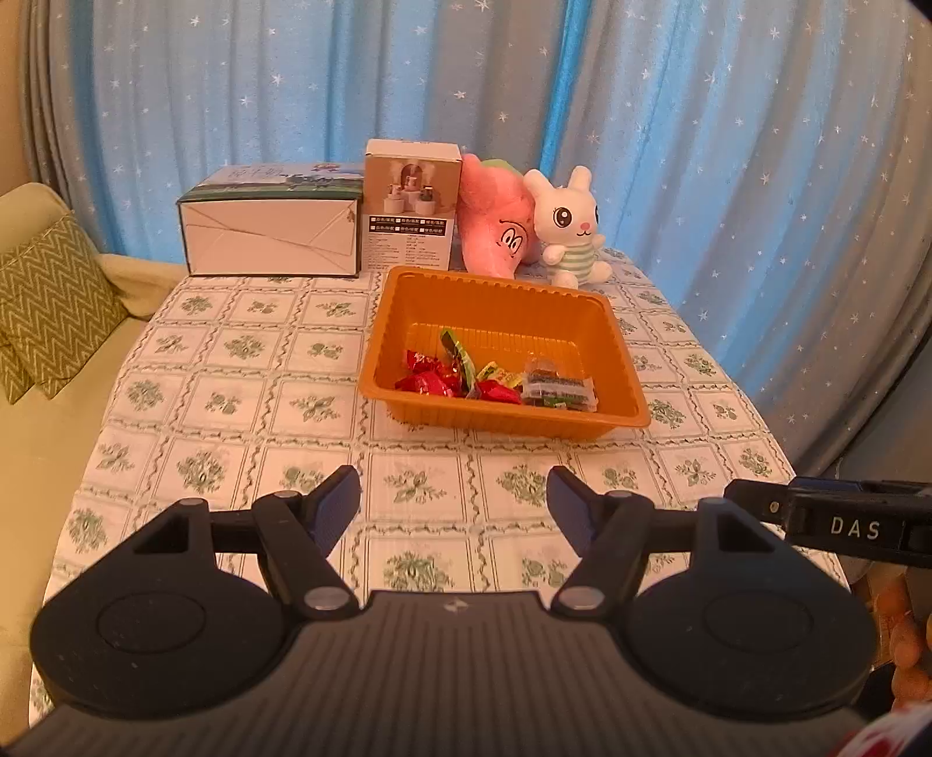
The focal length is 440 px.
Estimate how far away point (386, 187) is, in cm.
56.2
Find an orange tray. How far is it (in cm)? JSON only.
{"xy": [502, 319], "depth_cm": 54.3}
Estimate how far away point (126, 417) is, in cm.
37.0
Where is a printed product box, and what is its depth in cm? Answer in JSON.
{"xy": [412, 180], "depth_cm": 55.9}
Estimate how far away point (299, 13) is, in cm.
61.4
